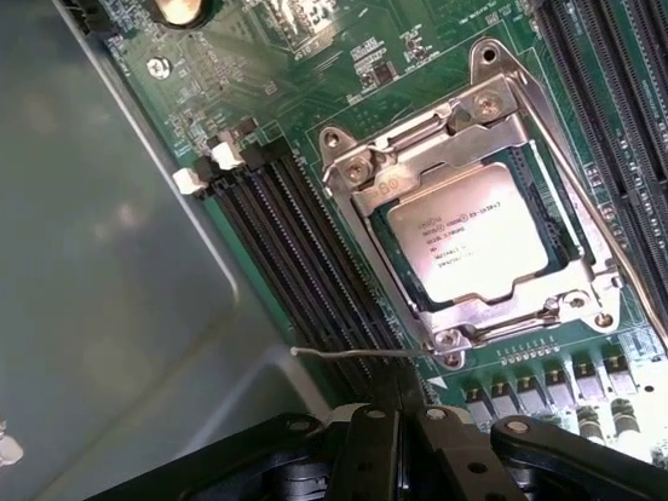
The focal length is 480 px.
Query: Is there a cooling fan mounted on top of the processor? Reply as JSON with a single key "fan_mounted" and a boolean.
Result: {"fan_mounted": false}
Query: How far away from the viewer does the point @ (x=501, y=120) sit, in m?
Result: 0.136 meters
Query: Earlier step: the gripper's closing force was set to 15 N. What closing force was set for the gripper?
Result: 15 N
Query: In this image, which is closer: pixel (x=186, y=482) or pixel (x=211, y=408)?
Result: pixel (x=186, y=482)
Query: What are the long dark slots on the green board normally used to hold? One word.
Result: Memory
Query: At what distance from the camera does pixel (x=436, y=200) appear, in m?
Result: 0.150 meters
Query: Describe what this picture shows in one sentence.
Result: A wrist-camera view of a green computer motherboard with a processor in its metal socket frame, dark slots on both sides, and a black gripper at the bottom edge.
